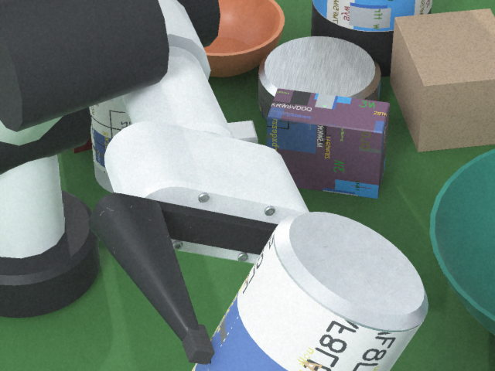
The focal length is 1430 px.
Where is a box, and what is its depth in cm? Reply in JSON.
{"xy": [445, 78], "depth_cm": 94.2}
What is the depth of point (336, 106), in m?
0.921
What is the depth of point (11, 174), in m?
0.801
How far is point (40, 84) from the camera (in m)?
0.635
